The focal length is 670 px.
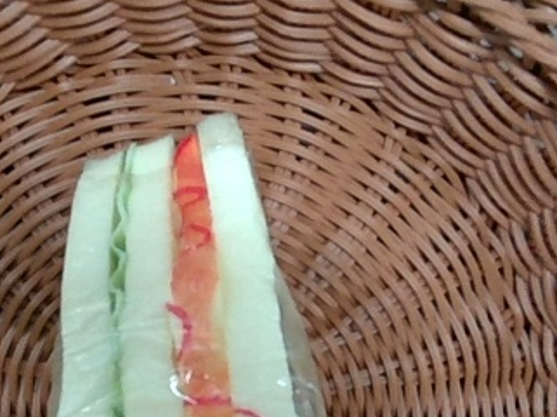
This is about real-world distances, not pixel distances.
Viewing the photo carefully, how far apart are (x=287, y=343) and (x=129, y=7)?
0.333ft

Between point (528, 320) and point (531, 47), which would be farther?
point (528, 320)

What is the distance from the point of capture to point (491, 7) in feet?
0.53

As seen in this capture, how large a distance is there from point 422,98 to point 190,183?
75 millimetres

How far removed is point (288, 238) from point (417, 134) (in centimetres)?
5.0

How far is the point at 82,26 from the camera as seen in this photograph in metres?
0.19

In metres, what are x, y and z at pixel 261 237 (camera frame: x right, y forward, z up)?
(-0.004, 0.151, -0.007)

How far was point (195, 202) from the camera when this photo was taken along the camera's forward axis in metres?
0.15

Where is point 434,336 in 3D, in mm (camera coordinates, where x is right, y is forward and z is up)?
(49, 211, -40)

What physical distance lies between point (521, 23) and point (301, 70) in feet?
0.21

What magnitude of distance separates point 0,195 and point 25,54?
0.141ft

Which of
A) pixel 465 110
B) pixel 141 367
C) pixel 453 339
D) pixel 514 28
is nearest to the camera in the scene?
pixel 141 367

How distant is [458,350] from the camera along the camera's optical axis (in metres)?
0.21

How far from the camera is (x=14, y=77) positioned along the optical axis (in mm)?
193

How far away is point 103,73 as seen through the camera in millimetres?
201

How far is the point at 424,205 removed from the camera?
20.9 centimetres

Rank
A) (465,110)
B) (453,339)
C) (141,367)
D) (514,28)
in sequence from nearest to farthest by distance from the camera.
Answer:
(141,367) < (514,28) < (465,110) < (453,339)

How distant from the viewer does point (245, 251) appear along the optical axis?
148 mm

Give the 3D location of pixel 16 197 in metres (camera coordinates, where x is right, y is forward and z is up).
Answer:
(-0.079, 0.200, 0.003)

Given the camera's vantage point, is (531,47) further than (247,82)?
No

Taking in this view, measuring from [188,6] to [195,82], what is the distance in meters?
0.02

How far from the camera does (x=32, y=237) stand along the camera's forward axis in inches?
7.93

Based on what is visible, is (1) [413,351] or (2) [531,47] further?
(1) [413,351]
